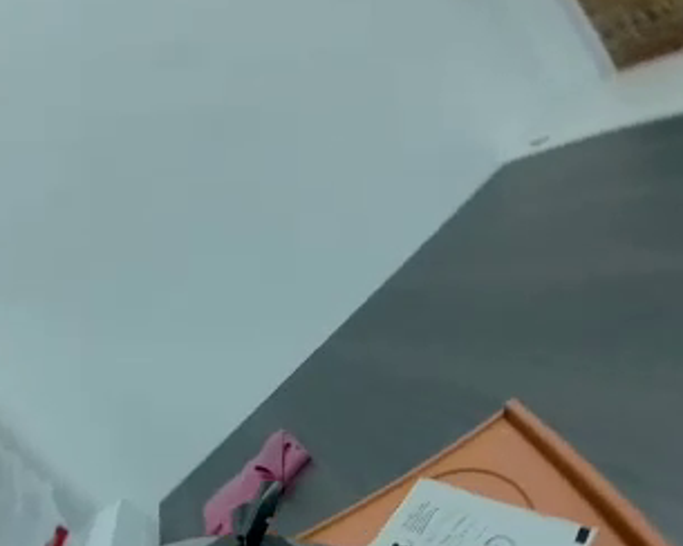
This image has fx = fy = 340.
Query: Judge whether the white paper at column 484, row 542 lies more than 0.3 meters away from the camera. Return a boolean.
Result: False
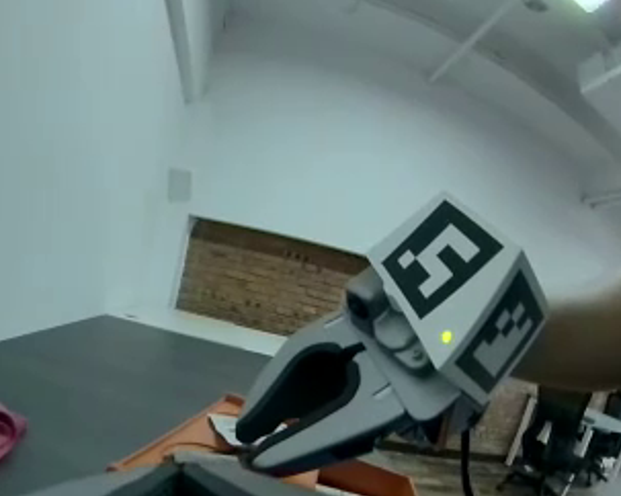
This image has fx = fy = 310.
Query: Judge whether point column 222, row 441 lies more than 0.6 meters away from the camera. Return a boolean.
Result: False
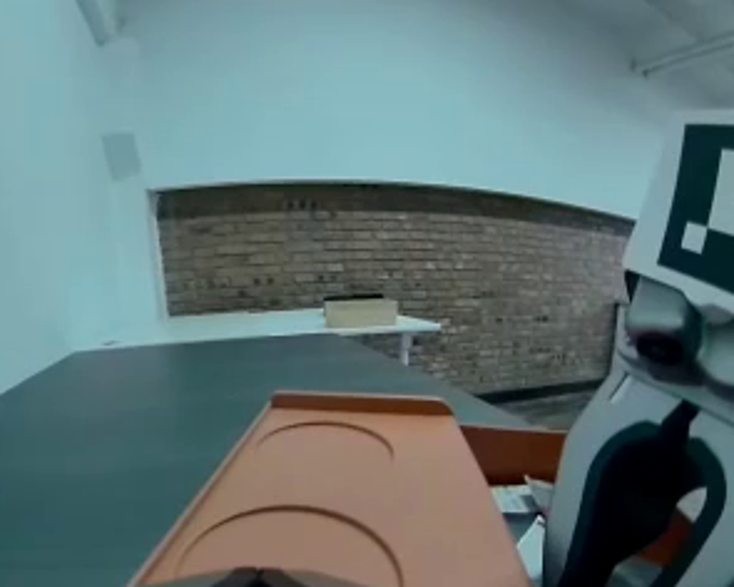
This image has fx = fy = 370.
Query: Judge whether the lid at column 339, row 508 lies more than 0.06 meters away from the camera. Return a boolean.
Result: True
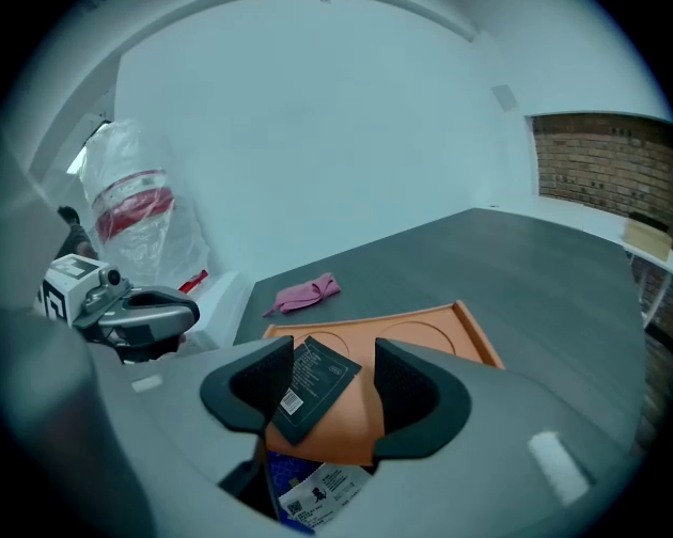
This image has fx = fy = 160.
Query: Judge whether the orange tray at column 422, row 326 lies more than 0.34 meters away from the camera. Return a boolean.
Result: False
